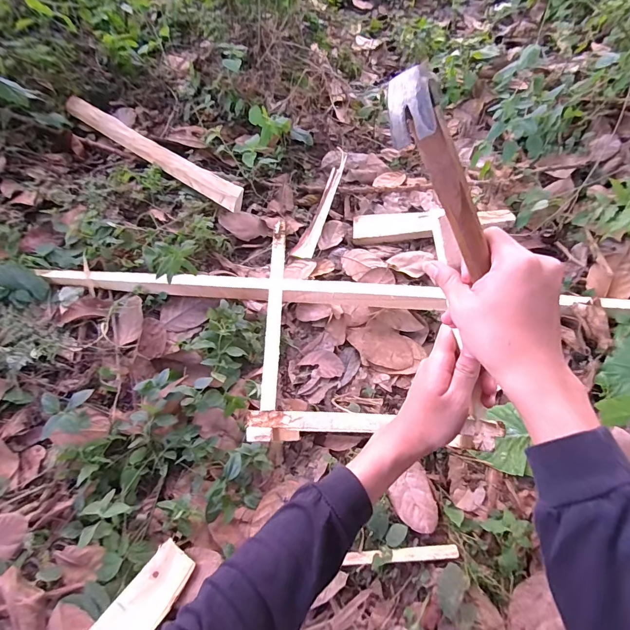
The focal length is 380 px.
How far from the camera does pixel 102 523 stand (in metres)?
0.557

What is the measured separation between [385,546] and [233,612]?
0.323 m

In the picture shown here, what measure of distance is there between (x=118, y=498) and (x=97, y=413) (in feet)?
0.483

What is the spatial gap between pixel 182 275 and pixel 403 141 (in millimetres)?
576

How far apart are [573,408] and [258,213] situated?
76.6cm

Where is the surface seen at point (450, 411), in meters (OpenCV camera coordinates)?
(0.127, 0.091, 0.358)

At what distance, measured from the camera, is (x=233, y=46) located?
927 mm

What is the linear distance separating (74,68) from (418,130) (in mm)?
1241

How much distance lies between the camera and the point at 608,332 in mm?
652

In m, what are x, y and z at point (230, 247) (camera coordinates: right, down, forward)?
(-0.185, -0.148, 0.826)

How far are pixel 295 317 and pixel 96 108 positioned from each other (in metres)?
0.816

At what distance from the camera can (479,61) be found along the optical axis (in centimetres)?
107.6

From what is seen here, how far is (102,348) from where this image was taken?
2.252 feet

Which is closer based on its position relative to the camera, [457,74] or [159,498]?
[159,498]

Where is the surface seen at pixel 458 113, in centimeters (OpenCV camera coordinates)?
(39.5, -55.7, 104.8)

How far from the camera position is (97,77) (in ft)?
3.513

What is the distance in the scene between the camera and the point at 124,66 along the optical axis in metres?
1.073

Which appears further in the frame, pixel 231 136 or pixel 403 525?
pixel 231 136

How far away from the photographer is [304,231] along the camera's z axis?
873 mm

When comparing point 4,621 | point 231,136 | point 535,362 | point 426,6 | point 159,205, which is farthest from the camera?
point 426,6

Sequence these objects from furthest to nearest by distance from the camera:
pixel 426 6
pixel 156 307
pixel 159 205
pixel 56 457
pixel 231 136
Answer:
pixel 426 6 → pixel 231 136 → pixel 159 205 → pixel 156 307 → pixel 56 457

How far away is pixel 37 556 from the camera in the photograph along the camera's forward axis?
0.544m

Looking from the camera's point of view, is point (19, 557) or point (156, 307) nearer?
point (19, 557)
